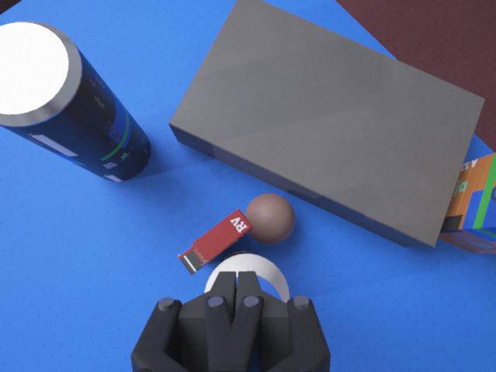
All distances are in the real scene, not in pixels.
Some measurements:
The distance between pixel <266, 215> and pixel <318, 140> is 0.069 meters.
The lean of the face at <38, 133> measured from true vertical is 0°.
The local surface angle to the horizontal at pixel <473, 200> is 90°.
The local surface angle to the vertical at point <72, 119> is 0°.
